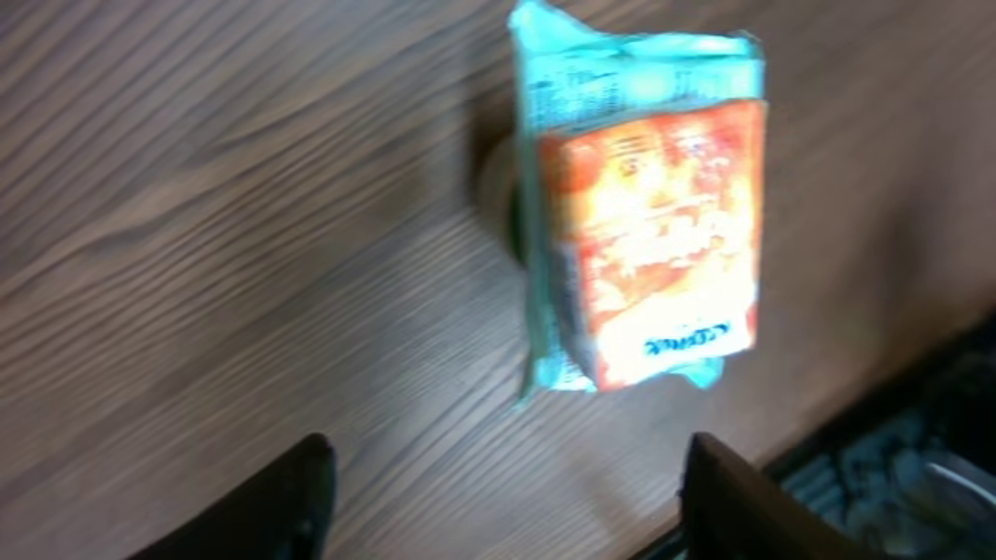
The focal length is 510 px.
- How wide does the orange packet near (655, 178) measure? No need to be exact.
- Roughly 6 cm.
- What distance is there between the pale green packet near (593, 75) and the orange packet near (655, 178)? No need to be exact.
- Roughly 4 cm.
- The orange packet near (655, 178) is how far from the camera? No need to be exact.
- Roughly 13 cm.
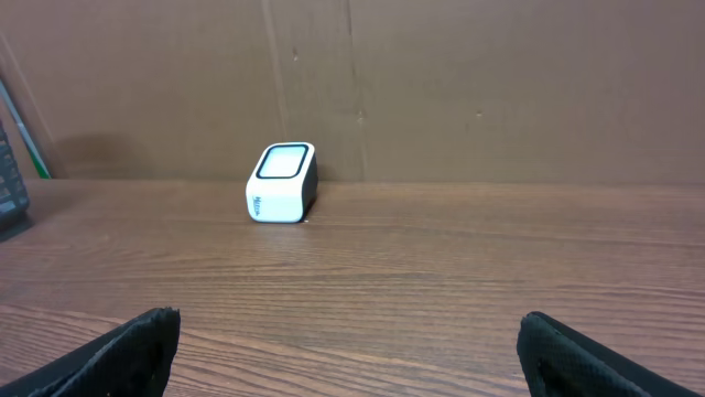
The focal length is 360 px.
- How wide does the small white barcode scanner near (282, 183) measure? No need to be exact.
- Roughly 11 cm.
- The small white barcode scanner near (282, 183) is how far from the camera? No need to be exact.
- Roughly 52 cm.
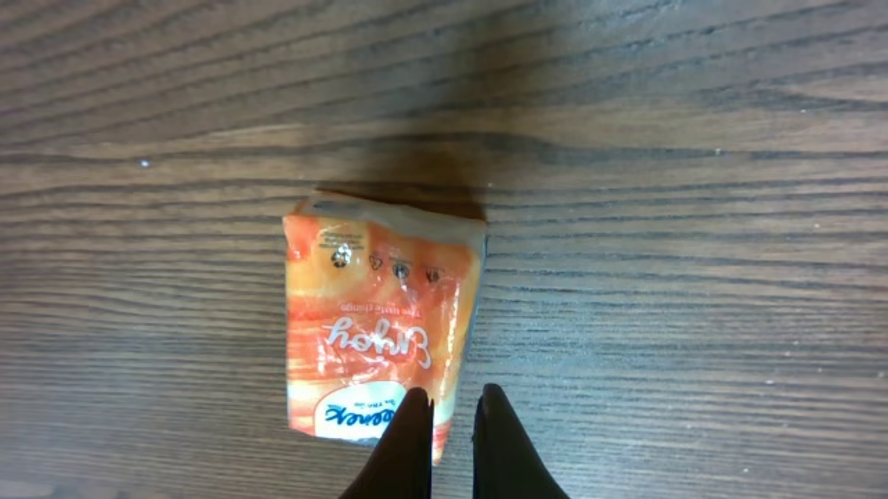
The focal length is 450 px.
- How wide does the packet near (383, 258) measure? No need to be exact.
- Roughly 5 cm.
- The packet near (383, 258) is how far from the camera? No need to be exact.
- Roughly 11 cm.
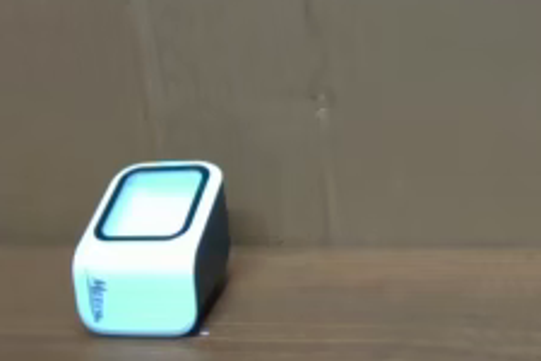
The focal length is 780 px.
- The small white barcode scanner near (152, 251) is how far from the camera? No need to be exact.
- Roughly 52 cm.
